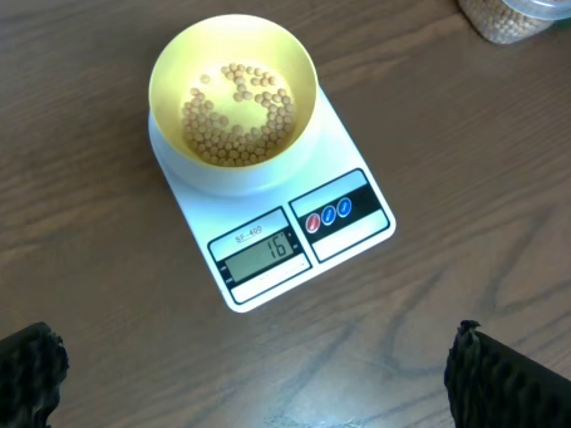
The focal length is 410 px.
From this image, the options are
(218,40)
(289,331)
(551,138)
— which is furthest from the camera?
(551,138)

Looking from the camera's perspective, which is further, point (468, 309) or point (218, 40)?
point (468, 309)

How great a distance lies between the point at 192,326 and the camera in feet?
1.06

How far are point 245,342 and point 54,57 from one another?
317 mm

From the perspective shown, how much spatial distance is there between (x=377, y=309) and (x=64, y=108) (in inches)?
12.92

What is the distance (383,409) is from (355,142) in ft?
0.72

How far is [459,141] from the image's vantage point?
0.37 m

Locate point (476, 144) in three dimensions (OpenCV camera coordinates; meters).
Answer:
(0.170, -0.062, 0.374)

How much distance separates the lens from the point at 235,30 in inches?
11.89

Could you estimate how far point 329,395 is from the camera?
12.58 inches

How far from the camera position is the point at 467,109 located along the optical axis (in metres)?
0.38

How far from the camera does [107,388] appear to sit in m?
0.31

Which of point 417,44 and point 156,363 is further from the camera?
point 417,44

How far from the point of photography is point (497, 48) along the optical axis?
39.8cm

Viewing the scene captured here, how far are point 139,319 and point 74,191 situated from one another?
12.6 centimetres

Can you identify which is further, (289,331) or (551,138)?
(551,138)

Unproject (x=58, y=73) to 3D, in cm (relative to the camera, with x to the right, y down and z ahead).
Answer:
(-21.4, -13.3, 36.7)

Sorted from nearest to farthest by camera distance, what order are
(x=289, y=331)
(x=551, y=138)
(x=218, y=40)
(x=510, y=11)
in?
(x=218, y=40) < (x=289, y=331) < (x=510, y=11) < (x=551, y=138)

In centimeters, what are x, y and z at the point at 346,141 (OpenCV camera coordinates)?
(5.0, -6.1, 34.4)

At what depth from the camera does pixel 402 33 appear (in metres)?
0.40

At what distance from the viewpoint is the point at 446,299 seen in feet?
1.12

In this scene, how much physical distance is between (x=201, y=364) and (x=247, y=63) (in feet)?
0.80

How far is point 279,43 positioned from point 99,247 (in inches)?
8.66
